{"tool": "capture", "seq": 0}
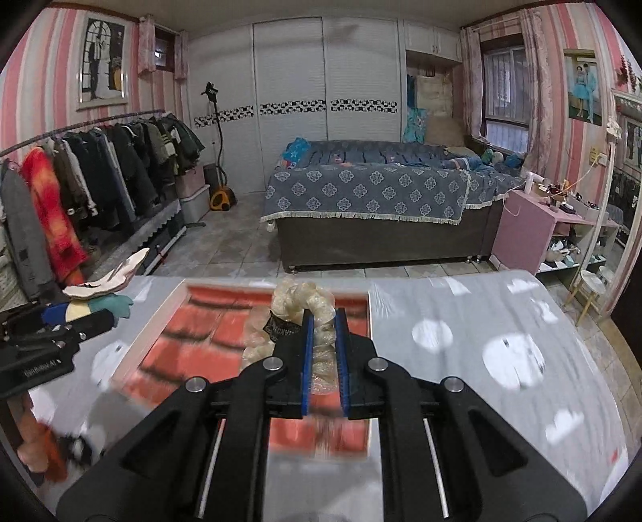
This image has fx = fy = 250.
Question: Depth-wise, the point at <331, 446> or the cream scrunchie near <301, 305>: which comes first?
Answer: cream scrunchie near <301, 305>

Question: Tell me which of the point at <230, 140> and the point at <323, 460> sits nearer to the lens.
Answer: point at <323, 460>

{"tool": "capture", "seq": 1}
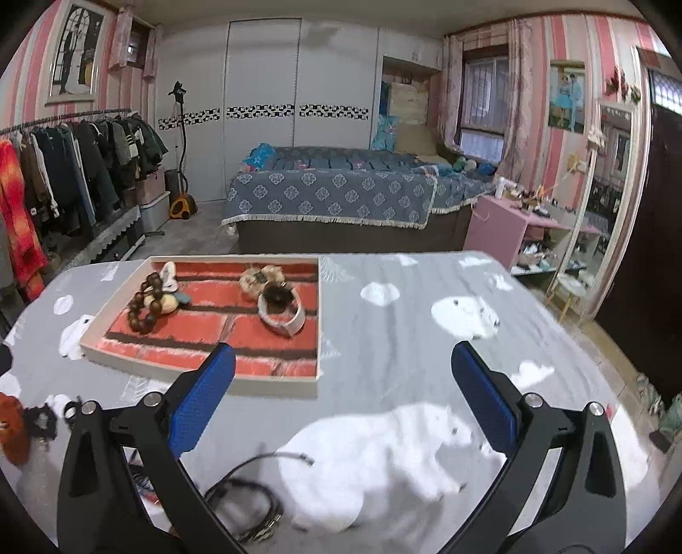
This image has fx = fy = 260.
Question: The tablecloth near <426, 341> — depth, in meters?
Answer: 0.31

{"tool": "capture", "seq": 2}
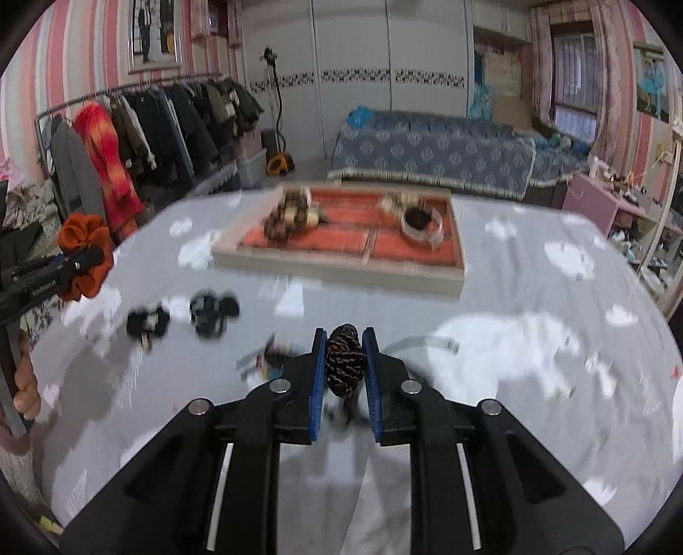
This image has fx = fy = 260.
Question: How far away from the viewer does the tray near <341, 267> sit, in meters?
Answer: 0.29

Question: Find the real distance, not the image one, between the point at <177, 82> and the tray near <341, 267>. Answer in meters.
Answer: 2.24

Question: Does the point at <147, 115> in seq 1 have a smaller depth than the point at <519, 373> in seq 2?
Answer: No

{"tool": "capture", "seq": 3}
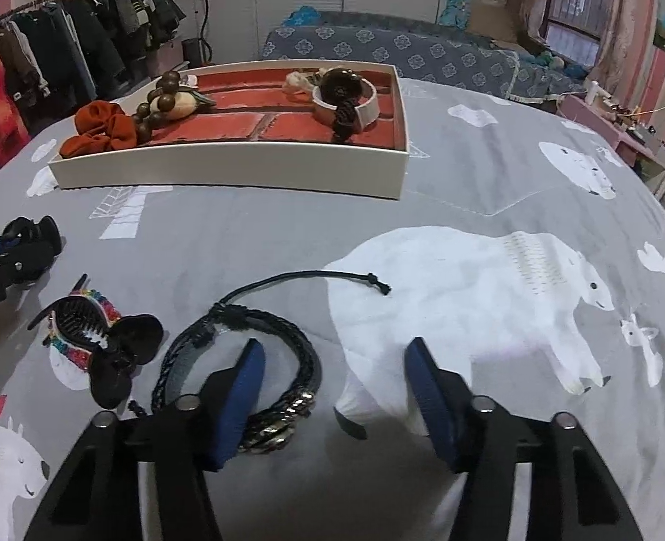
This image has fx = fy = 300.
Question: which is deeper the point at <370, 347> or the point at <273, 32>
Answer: point at <273, 32>

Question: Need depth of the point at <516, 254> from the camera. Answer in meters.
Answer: 0.15

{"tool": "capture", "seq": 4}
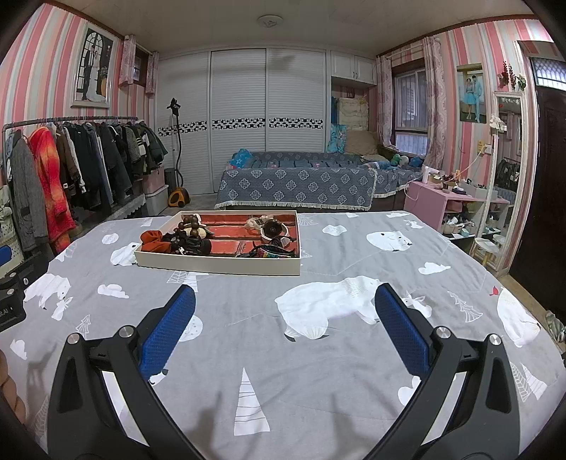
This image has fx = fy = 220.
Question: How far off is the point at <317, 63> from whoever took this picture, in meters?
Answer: 2.94

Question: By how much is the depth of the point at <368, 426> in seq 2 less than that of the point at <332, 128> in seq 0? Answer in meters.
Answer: 2.83

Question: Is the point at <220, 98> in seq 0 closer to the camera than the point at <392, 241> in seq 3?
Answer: No

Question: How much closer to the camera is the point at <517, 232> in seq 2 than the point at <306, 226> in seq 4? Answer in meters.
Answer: 0.18

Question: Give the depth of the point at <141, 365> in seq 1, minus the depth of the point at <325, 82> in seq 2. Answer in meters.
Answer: -2.54

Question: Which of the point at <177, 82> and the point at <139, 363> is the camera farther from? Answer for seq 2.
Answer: point at <177, 82>

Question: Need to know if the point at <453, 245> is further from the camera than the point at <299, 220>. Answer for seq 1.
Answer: Yes

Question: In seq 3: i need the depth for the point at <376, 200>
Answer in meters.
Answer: 0.18

